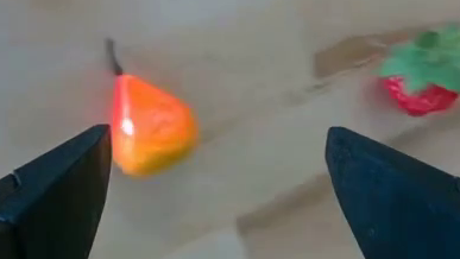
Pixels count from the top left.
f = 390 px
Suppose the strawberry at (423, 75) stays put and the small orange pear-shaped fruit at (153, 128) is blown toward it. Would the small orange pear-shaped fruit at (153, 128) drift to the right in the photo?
yes

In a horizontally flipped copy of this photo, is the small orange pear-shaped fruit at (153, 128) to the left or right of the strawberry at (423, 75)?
right

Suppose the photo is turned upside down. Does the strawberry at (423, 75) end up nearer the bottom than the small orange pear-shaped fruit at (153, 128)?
yes

